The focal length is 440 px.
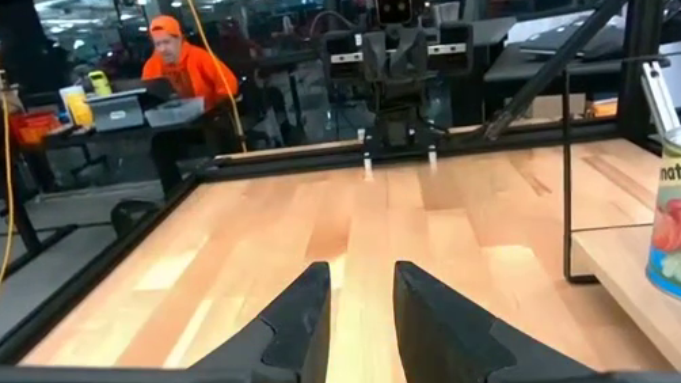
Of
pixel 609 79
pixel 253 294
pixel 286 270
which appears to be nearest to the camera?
pixel 253 294

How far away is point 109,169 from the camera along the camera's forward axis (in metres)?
3.672

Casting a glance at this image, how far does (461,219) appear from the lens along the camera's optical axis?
0.522 m

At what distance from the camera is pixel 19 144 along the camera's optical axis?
80.27 inches

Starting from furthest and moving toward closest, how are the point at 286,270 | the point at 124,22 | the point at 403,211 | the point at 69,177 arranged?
the point at 69,177 → the point at 124,22 → the point at 403,211 → the point at 286,270

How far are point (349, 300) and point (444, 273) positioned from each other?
0.315ft

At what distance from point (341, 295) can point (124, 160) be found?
373.9 centimetres

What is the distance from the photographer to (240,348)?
0.204 feet

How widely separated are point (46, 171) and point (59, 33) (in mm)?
1164

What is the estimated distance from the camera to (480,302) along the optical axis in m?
0.376

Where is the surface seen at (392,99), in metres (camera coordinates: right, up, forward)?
(0.082, 0.145, 0.707)

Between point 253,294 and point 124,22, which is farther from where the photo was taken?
point 124,22

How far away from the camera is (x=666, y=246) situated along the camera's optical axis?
0.282m

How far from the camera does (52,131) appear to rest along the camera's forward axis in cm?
204.1

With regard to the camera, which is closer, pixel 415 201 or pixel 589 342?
pixel 589 342

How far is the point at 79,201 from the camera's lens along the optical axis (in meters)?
3.505

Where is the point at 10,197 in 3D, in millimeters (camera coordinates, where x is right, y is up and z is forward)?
(-1634, -30, 2073)

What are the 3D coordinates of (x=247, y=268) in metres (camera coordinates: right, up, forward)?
(-0.103, -0.085, 0.479)

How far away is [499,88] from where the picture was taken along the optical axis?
1.039 m

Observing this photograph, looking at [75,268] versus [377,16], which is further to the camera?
[75,268]

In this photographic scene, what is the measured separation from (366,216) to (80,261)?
8.128ft

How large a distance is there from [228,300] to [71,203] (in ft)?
12.369

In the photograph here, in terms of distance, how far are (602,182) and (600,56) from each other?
0.507 meters
